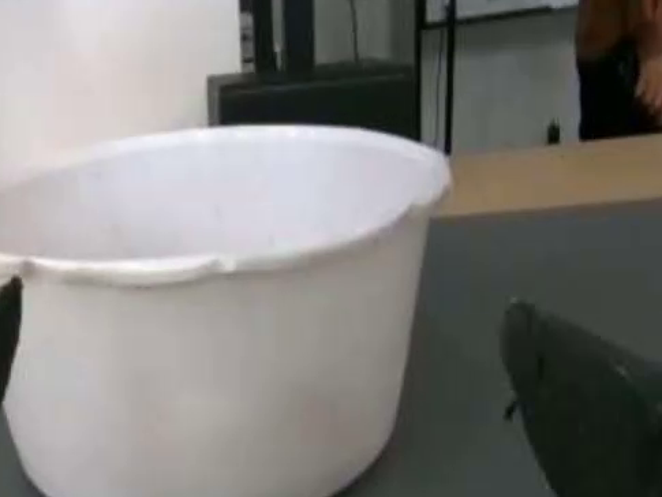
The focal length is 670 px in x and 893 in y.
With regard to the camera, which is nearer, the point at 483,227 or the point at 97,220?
the point at 97,220

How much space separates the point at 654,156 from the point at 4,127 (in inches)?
28.64

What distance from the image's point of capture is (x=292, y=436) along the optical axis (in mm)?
246

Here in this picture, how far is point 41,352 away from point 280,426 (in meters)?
0.090

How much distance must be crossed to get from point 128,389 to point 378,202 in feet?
0.566

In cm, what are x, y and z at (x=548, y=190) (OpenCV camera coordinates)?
(19.9, -3.9, 67.8)

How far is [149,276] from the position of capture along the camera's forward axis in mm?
203

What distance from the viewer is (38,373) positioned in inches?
9.14

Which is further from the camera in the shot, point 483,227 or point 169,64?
point 169,64

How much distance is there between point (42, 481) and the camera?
263 mm

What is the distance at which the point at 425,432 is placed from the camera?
322 mm

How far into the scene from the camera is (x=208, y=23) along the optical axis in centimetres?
78.7

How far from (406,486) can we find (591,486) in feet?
0.613

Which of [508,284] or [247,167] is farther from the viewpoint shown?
[508,284]

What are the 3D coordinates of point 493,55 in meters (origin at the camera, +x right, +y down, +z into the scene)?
(0.689, -0.628, 3.161)

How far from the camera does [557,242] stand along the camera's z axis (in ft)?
1.801

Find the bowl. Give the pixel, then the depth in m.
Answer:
(208,311), 0.214 m

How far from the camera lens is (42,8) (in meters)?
0.742
